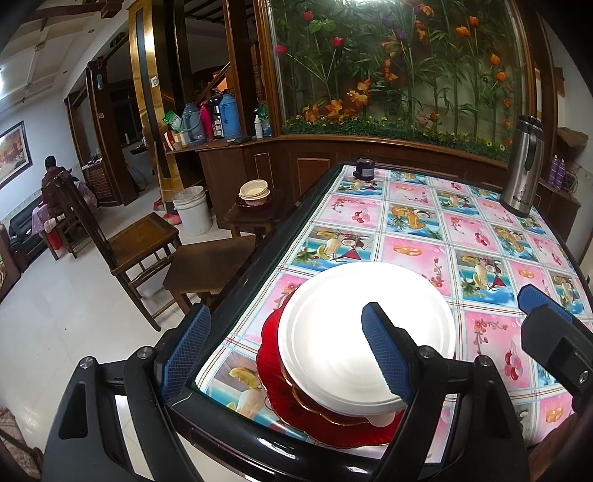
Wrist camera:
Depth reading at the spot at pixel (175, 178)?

194 cm.

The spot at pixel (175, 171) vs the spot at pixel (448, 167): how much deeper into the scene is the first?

81 cm.

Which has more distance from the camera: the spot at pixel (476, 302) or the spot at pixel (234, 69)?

The spot at pixel (234, 69).

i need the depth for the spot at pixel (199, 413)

18 cm.

